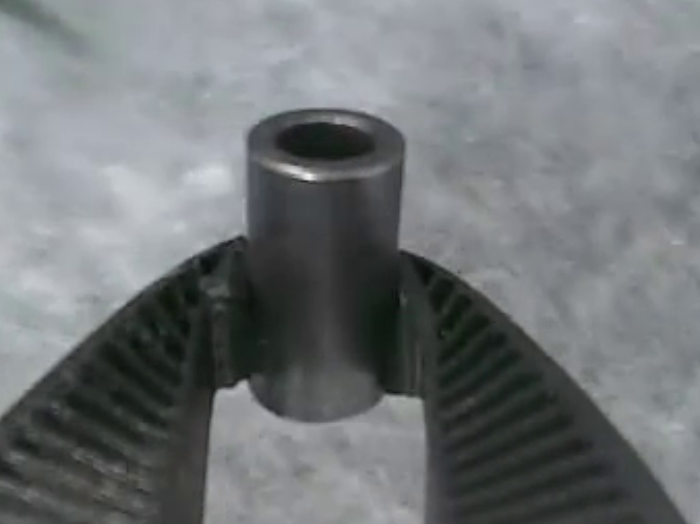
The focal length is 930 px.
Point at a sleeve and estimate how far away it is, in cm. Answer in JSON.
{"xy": [322, 197], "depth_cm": 10.9}
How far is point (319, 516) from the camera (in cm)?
17.0
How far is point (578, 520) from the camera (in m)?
0.082
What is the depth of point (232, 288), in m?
0.114
